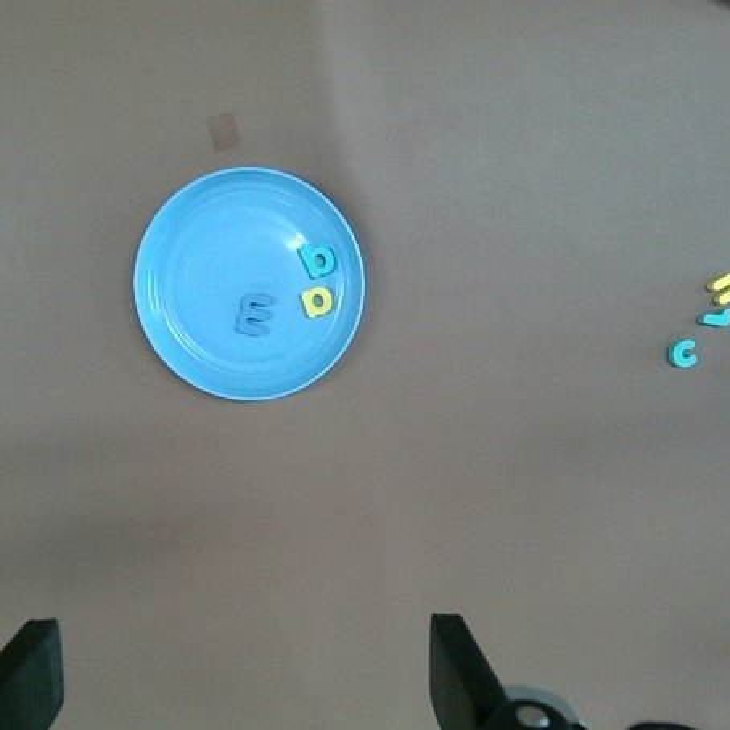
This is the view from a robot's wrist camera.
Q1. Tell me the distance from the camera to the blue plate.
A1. About 55.2 centimetres.

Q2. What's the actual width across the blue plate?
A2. About 19.6 centimetres.

